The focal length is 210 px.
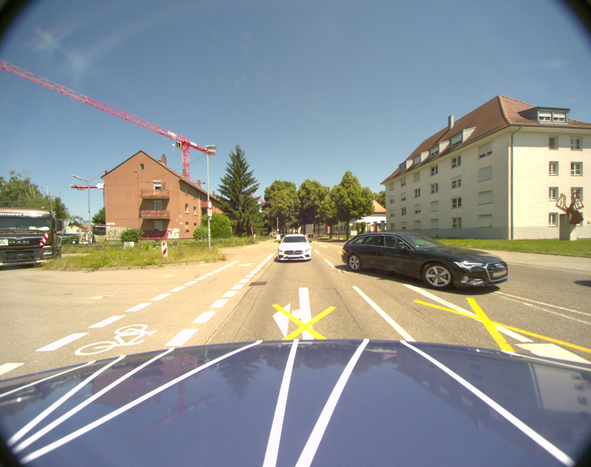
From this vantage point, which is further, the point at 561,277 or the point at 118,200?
the point at 118,200

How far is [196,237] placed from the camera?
92.1ft

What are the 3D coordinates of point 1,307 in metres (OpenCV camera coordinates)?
(-7.80, 1.88, 5.48)

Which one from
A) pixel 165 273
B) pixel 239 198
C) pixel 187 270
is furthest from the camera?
pixel 239 198

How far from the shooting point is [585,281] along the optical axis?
6.57m

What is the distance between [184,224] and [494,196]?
129 feet

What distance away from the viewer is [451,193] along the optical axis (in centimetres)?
2838

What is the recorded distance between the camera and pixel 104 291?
22.2 feet

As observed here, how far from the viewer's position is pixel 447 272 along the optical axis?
486 cm

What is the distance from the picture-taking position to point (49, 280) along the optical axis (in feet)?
29.3

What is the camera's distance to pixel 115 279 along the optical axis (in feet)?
27.8

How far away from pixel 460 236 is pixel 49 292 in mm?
35948

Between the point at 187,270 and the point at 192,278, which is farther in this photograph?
the point at 187,270

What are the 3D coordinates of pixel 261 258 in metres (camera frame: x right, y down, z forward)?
(-2.35, 1.49, 13.86)

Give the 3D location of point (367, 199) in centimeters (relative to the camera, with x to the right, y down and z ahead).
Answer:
(1057, -542, 3076)

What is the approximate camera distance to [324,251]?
55.0 ft

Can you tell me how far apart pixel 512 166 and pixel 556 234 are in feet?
28.8

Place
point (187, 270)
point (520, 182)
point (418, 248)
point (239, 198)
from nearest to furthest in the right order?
point (418, 248), point (187, 270), point (520, 182), point (239, 198)

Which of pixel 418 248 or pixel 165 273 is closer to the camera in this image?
pixel 418 248

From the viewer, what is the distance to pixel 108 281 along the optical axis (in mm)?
8247

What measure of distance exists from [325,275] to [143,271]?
8755 mm

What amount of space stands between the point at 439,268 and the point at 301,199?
55.4 m

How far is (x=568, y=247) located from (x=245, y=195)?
127 feet
